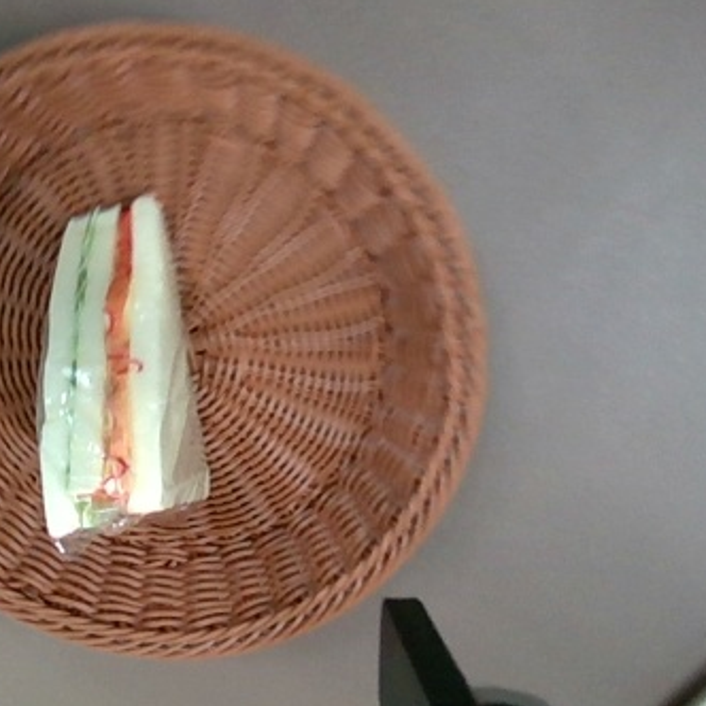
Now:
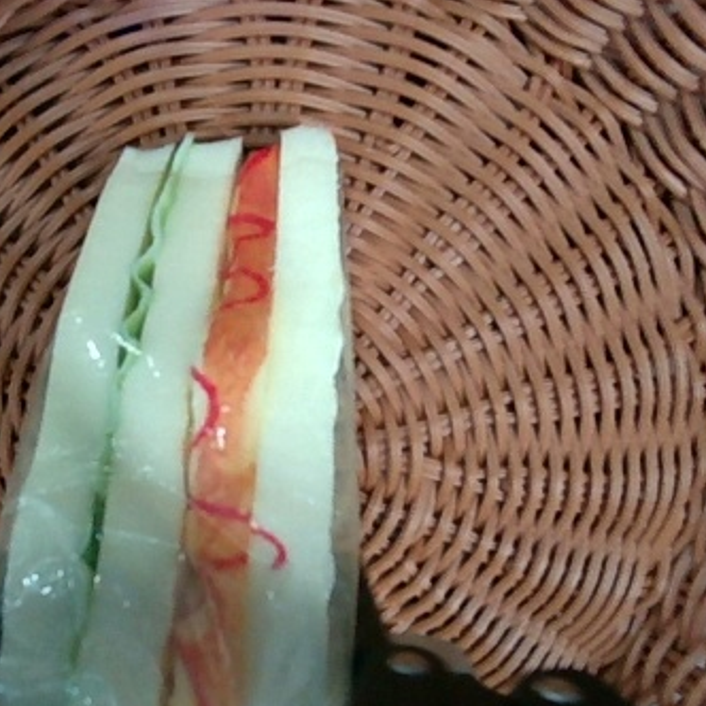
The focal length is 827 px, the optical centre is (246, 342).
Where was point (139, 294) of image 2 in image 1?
[81, 282]
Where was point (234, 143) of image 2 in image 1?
[117, 208]
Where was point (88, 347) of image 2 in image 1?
[62, 308]
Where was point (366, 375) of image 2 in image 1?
[205, 303]
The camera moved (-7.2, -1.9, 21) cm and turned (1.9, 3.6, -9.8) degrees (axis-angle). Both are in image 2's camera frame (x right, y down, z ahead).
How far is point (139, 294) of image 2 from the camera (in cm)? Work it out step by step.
Match in image 1: (81, 282)
Lens distortion: small
Without the rotation = (81, 282) rotated by (-1.9, -3.6, 9.8) degrees = (37, 277)
Shift in x = 37 - 139 = -102 px
Pixels from centre = 37 - 246 = -209 px
Depth = (focal length * move right - pixels from centre * move ahead) / shift = (827 * (-7.2) - (-209) * 21) / (-102) = (-5954.4 - (-4389)) / (-102) = -1565.4 / (-102) = 15.3 cm
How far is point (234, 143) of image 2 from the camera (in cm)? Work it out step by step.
Match in image 1: (117, 208)
Lens distortion: small
Without the rotation = (117, 208) rotated by (-1.9, -3.6, 9.8) degrees = (87, 210)
Shift in x = 87 - 234 = -147 px
Pixels from centre = 87 - 246 = -159 px
Depth = (focal length * move right - pixels from centre * move ahead) / shift = (827 * (-7.2) - (-159) * 21) / (-147) = (-5954.4 - (-3339)) / (-147) = -2615.4 / (-147) = 17.8 cm
